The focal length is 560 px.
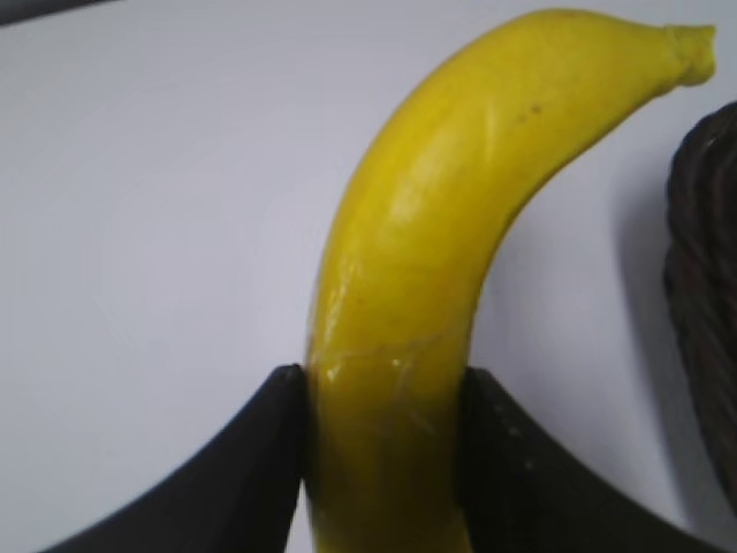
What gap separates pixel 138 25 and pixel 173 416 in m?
0.242

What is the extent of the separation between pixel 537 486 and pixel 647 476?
0.249 m

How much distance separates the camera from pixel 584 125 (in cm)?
9.2

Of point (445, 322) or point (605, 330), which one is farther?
point (605, 330)

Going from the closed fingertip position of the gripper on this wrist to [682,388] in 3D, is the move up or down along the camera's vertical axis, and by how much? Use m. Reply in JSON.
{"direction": "down", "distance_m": 0.032}

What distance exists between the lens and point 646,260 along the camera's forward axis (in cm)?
30.0

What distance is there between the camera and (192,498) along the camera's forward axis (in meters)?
0.072

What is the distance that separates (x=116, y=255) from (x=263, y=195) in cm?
9.3

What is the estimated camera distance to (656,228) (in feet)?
0.992

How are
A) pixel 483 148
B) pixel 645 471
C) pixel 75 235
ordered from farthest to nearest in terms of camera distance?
1. pixel 75 235
2. pixel 645 471
3. pixel 483 148

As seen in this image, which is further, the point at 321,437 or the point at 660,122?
the point at 660,122

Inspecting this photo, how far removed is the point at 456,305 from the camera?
93mm

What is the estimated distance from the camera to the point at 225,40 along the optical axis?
350 millimetres

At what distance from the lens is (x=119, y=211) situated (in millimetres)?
339

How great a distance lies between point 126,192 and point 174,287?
0.066 meters

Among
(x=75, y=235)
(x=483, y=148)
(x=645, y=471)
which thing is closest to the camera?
(x=483, y=148)

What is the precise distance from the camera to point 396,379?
9.3cm

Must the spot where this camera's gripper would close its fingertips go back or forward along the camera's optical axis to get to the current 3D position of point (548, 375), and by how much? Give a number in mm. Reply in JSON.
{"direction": "forward", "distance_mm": 175}

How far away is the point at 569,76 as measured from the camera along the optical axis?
0.291 feet

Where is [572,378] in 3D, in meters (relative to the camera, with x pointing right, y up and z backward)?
(0.104, -0.061, -0.294)

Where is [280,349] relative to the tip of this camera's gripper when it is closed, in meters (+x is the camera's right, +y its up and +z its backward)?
(-0.053, -0.017, -0.194)

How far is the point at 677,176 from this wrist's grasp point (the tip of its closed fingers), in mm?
210

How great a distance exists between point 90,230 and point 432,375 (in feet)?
1.000

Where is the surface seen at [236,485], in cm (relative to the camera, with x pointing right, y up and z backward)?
(-1.8, -3.0, -7.5)

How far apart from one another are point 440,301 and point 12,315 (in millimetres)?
332

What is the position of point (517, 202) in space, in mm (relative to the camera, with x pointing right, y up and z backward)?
(24, 10, -93)
